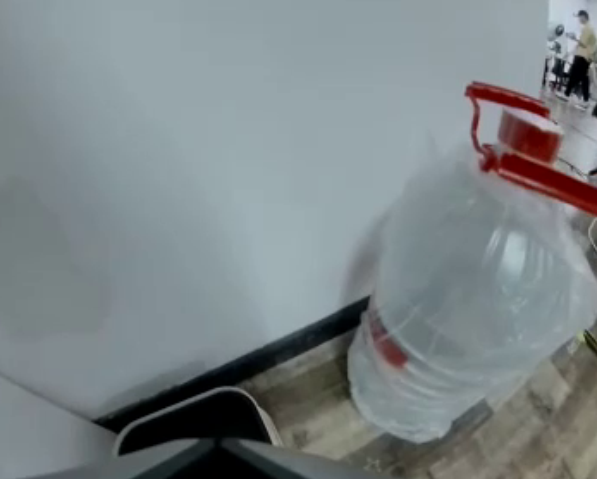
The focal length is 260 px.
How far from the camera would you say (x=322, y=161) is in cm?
34.7

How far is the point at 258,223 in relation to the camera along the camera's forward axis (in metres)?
0.34

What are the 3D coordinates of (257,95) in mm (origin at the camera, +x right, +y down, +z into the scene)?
(-34, -147, 263)

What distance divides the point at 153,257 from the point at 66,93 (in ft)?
0.64

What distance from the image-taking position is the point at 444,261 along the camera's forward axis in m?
0.30

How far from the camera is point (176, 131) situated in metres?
0.23

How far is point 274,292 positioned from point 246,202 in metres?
0.18

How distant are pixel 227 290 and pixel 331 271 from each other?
0.636ft

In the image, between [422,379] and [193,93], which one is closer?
[193,93]

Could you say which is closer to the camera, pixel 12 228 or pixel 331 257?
pixel 12 228

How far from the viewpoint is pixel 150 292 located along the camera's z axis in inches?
11.74

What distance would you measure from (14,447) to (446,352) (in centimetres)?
59.8

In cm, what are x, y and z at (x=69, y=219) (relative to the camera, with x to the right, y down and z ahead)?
(-22.3, -3.5, 20.2)

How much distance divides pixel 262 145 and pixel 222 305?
23.8cm

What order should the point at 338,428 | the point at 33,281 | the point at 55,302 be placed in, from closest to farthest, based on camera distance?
the point at 33,281 < the point at 55,302 < the point at 338,428

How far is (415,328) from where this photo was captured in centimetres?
31.7

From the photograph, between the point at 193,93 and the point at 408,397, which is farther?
the point at 408,397

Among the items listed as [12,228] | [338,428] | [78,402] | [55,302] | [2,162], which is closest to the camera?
[2,162]

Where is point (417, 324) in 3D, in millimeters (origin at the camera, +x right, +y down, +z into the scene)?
(150, 96, 314)

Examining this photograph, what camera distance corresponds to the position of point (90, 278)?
0.24 m

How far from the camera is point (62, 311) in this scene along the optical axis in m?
0.23

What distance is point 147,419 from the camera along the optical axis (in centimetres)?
30.8

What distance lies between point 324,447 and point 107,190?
0.59 metres
